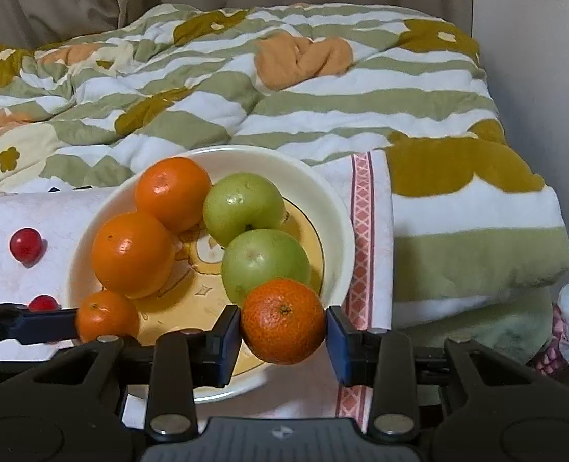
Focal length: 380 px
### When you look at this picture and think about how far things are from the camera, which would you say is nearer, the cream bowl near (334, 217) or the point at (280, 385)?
the point at (280, 385)

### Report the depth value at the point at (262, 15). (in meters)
0.99 m

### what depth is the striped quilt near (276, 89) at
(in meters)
0.75 m

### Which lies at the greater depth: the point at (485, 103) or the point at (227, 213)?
the point at (485, 103)

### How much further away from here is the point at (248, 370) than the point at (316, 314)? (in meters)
0.08 m

